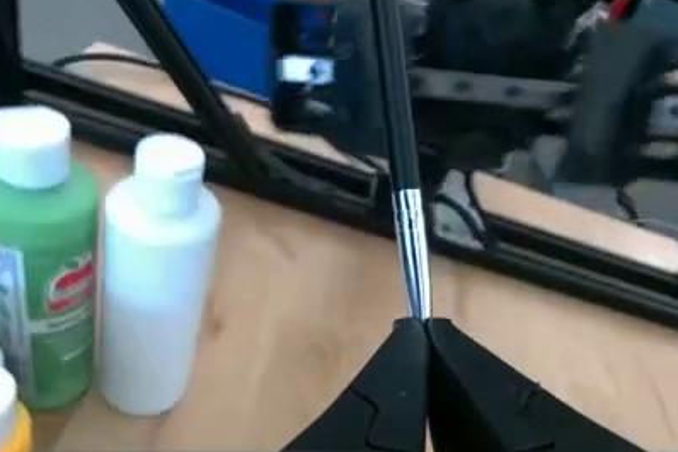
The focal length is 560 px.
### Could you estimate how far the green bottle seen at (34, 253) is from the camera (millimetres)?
223 mm.

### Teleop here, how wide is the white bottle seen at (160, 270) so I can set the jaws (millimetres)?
48 mm.

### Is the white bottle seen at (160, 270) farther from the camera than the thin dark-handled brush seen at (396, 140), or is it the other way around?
The white bottle.

